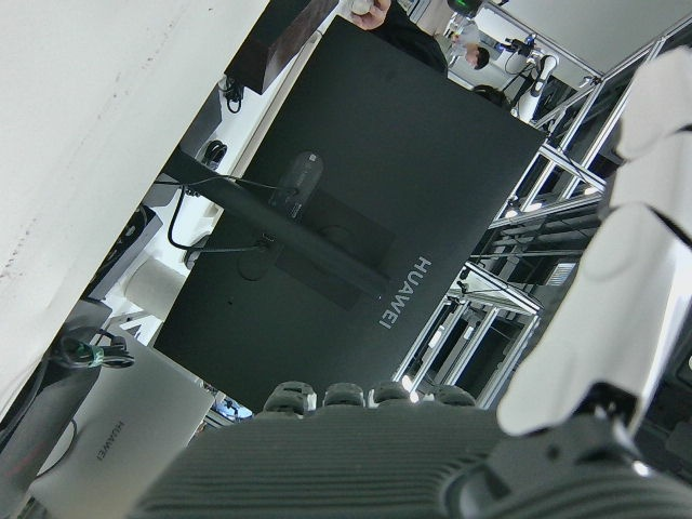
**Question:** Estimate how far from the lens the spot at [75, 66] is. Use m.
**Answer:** 0.297m

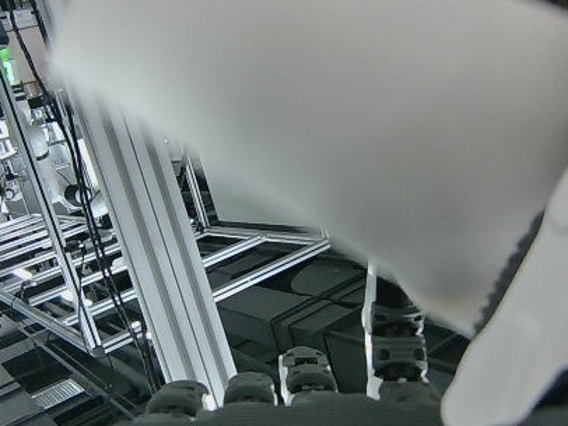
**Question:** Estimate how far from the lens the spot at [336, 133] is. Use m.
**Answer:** 0.143m

